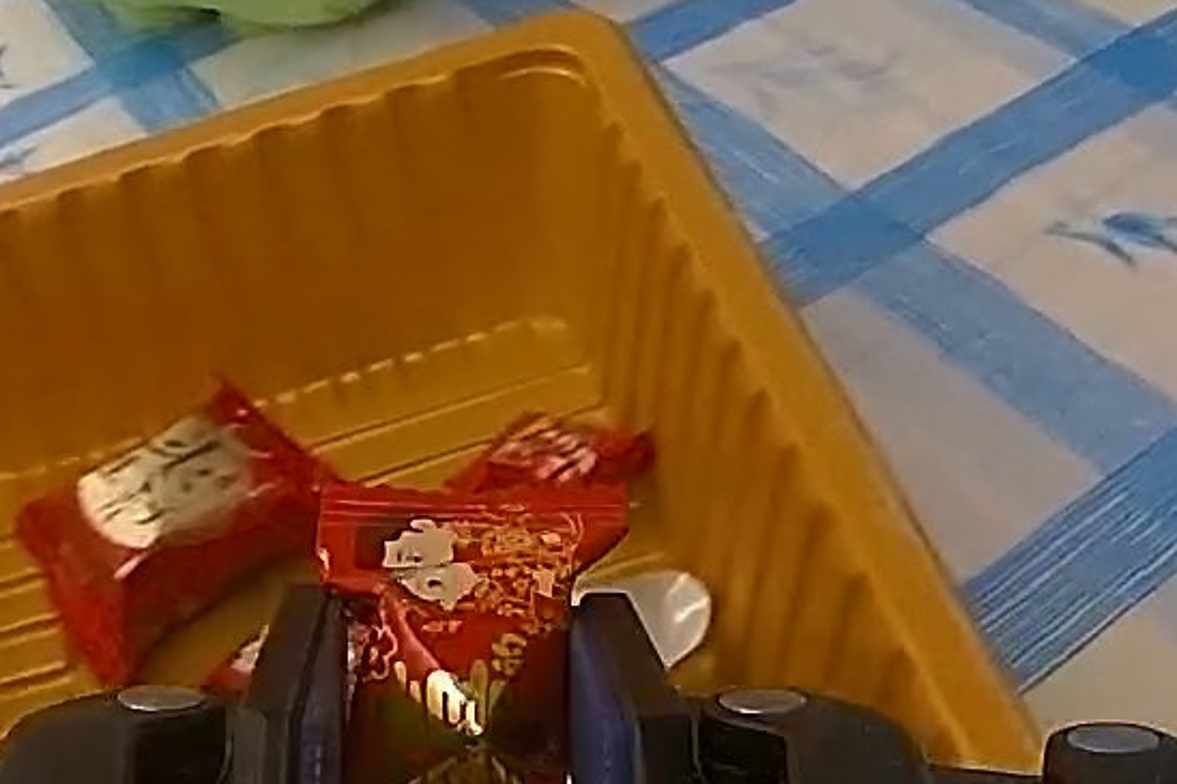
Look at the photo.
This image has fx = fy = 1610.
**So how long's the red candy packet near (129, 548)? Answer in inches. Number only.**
2.5

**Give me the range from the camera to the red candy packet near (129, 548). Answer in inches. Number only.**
12.9

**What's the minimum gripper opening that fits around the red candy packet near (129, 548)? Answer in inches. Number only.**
1.4

